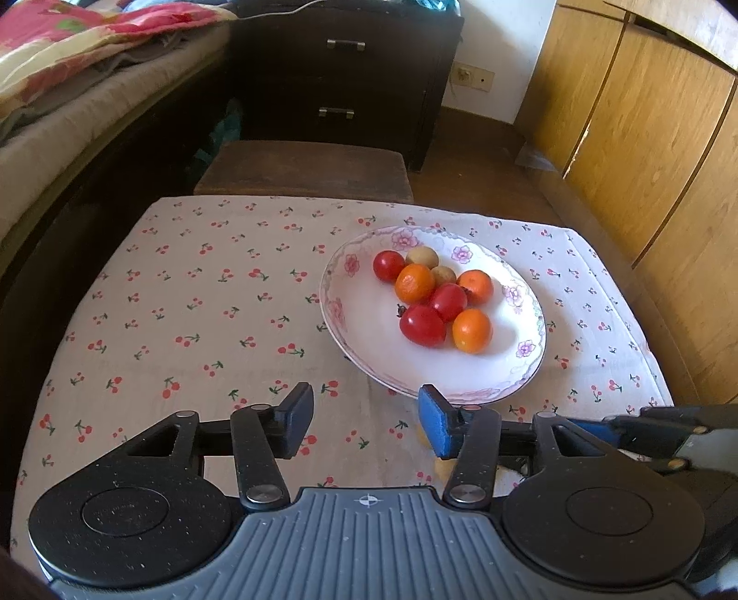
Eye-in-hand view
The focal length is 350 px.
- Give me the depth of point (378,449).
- It's 21.4 cm away.
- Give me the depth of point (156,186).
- It's 43.6 cm away.
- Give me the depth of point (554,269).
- It's 37.0 cm away.
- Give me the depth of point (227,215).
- It's 34.9 cm away.
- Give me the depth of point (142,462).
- It's 6.2 cm away.
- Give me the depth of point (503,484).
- It's 20.4 cm away.
